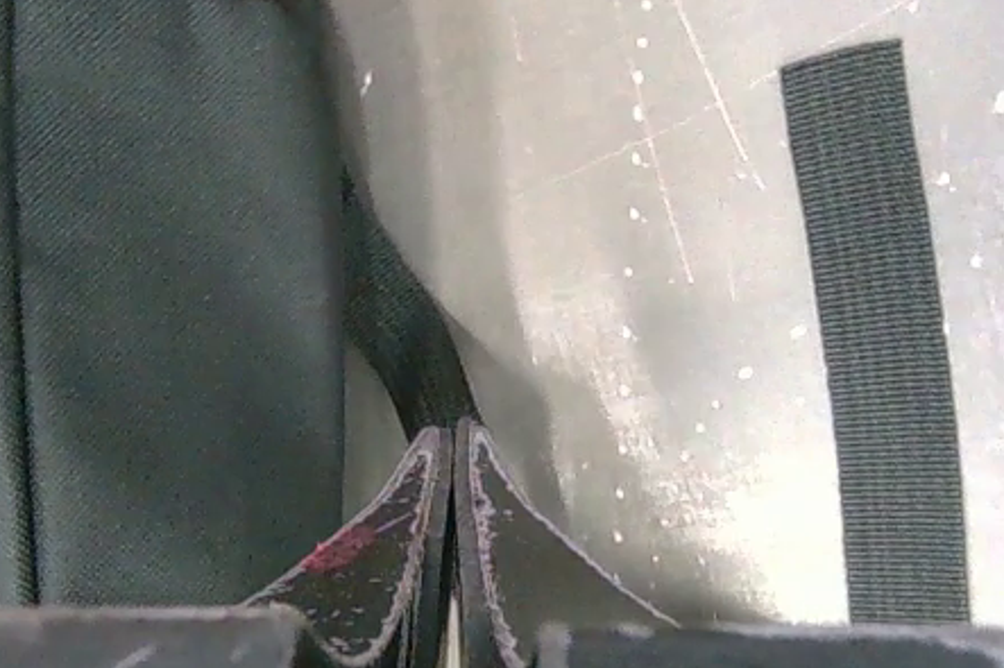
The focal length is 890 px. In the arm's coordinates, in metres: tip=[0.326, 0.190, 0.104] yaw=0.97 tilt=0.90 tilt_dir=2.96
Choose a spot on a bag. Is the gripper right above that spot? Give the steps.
Bag: pixel (57, 207)
Going straight down, the gripper lands at: (615, 377)
Offset right in the image ≈ -0.088 m
Offset up in the image ≈ 0.040 m
Image right, in the arm's axes = (cos(yaw), sin(yaw)) = (cos(0.97), sin(0.97)) = (0.565, 0.825)
Image up, in the arm's axes = (-sin(yaw), cos(yaw)) = (-0.825, 0.565)
Move = offset right * image right + offset up * image up = -0.088 * (0.565, 0.825) + 0.040 * (-0.825, 0.565) = (-0.083, -0.050) m
New position = tip + move = (0.326, 0.190) + (-0.083, -0.050) = (0.243, 0.140) m
Distance to move = sqrt((-0.083)^2 + (-0.050)^2) = 0.097 m
Lined up (within 0.02 m)? 0.097 >= 0.02, so no
